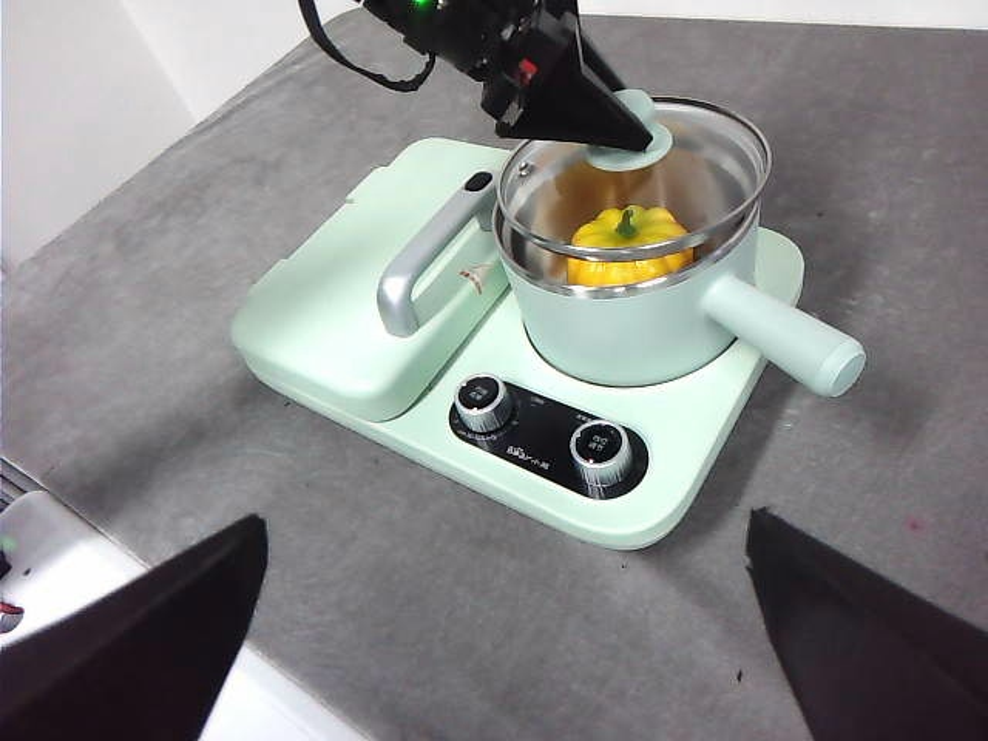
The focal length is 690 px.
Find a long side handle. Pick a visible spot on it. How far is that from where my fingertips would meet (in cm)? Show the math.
Where the fingertips would meet: at (511, 535), depth ≈ 12.3 cm
Long side handle: at (471, 201), depth ≈ 47.1 cm
Ahead = object depth − fingertip depth = 47.1 − 12.3 = 34.8 cm
Right of the fingertips ≈ -2.5 cm
Down from the fingertips ≈ -14.3 cm
Total distance = √(ahead² + right² + down²) = √(34.8² + (-2.5)² + (-14.3)²) = 37.7 cm
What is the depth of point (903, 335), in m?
0.47
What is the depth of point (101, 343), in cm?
67.8
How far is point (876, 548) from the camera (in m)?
0.39
